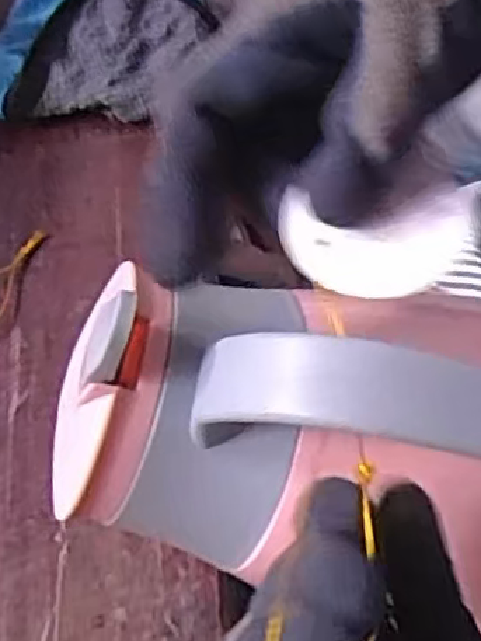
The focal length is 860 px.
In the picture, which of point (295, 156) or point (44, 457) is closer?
point (295, 156)

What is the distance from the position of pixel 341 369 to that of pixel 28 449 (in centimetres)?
19.1

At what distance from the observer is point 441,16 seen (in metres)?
0.23

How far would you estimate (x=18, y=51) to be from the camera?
17.00 inches

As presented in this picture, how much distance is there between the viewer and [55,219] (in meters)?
0.41

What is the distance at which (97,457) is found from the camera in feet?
0.92

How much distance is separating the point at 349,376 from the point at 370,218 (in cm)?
4.9

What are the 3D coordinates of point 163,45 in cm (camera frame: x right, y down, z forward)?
(-4.1, -14.4, 43.2)

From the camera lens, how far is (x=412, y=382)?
0.23 m

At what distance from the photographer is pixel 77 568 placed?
36.2cm

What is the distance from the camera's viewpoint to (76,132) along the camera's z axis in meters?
0.42

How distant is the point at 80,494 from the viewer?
0.29m

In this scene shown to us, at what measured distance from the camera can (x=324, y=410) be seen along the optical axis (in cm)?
23.0

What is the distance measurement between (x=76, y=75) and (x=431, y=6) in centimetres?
23.2

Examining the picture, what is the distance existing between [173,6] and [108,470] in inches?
10.19

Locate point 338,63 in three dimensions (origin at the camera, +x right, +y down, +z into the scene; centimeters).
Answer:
(3.0, -7.8, 25.0)

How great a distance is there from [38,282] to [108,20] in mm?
141

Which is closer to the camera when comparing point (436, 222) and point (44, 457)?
point (436, 222)

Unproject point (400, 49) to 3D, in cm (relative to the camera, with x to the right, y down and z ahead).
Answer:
(4.6, -7.7, 23.4)

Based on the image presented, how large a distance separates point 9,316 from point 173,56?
15.4 cm
